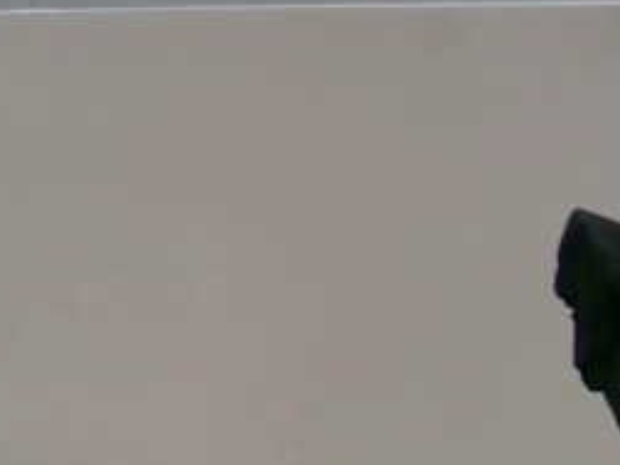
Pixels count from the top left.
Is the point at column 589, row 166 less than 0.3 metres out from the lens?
no
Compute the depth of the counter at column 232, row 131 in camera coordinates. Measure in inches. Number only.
21.8
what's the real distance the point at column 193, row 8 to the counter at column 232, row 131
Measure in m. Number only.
0.186
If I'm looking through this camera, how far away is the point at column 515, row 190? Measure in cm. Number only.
51.9
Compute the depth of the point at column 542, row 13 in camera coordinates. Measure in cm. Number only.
69.7
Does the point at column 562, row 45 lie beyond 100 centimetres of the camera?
no
